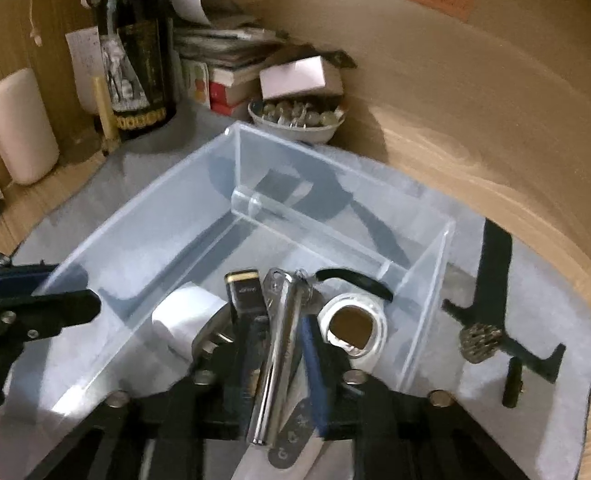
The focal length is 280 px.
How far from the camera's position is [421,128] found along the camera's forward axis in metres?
0.29

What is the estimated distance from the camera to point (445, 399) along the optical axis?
0.06 metres

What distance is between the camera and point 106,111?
278 mm

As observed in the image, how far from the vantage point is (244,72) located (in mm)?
256

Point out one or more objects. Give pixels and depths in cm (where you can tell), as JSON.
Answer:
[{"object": "small dark stick", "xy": [512, 382]}, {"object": "white ring", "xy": [354, 327]}, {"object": "steel tube", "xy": [279, 350], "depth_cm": 14.1}]

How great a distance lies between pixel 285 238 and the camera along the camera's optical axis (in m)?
0.22

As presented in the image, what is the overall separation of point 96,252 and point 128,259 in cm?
3.1

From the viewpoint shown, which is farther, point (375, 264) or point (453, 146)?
point (453, 146)

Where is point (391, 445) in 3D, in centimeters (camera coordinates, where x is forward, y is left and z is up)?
(4.7, -2.2, -4.4)

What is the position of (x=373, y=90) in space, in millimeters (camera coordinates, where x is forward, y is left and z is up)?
(290, -93, 175)

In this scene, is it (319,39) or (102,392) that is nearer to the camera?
(102,392)

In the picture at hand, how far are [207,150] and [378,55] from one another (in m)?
0.23

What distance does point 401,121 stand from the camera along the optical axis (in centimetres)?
29.6

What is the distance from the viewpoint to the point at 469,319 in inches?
7.65

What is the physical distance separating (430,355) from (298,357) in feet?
0.33

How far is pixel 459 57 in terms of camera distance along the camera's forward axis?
21.0 centimetres

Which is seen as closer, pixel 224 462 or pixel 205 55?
pixel 224 462

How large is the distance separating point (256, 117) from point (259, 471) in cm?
29.7
